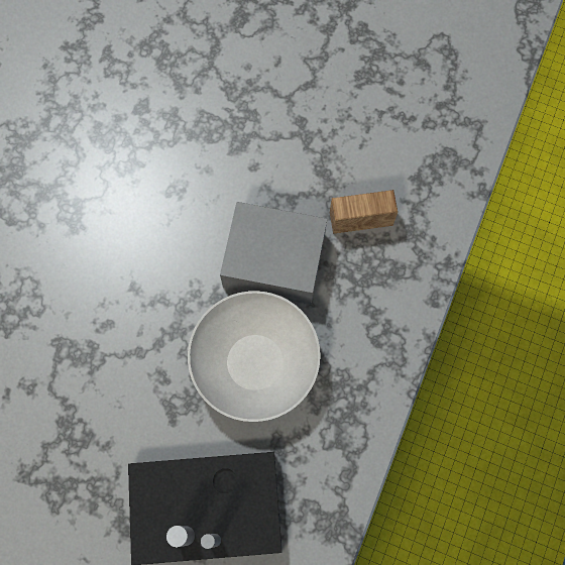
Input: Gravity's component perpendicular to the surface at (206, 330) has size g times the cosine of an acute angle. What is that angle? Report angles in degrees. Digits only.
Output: 53
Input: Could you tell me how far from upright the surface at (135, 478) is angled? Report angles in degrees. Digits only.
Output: 90
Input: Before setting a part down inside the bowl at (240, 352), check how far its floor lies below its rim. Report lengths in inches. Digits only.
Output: 1.2
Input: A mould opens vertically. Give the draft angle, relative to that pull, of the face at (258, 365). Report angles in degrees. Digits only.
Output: 90
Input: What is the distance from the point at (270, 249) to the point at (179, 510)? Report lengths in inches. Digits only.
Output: 8.4
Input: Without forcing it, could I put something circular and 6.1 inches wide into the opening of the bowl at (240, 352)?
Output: No.
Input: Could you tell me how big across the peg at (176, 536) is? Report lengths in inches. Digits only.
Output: 0.6
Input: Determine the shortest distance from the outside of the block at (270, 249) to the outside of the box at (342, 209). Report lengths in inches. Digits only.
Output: 0.3
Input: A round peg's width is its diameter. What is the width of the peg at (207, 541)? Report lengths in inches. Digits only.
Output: 0.4
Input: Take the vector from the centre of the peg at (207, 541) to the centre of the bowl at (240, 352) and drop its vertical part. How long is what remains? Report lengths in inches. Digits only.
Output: 5.6
